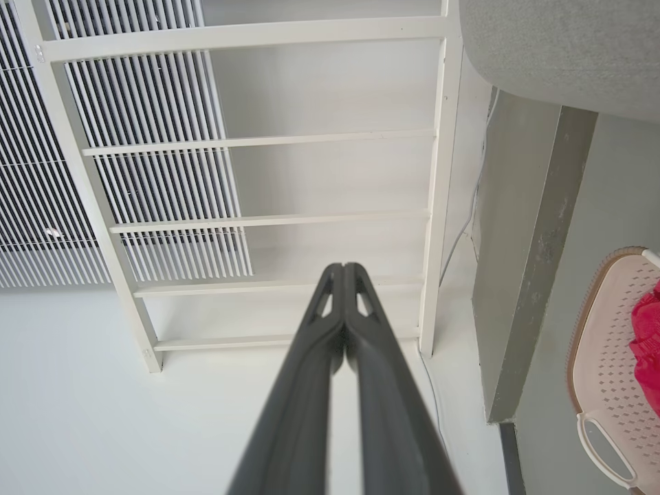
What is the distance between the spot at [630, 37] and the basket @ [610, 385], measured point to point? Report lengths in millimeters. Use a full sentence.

In the real scene, the spot at [630, 37] and the basket @ [610, 385] are separated by 522 mm, point to point.

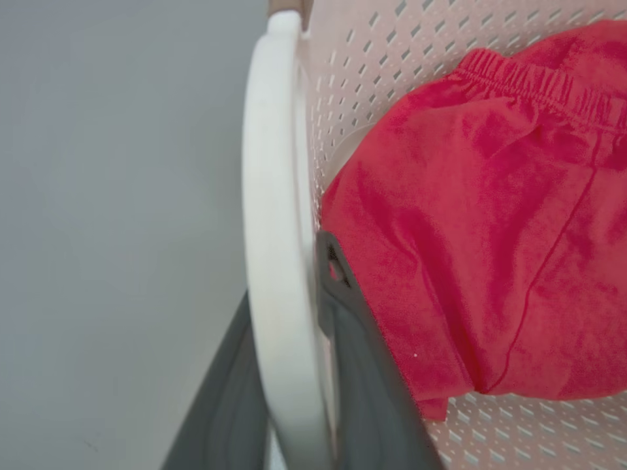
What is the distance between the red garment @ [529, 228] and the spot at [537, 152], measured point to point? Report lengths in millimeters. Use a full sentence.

In the real scene, the red garment @ [529, 228] and the spot at [537, 152] are separated by 34 mm, point to point.

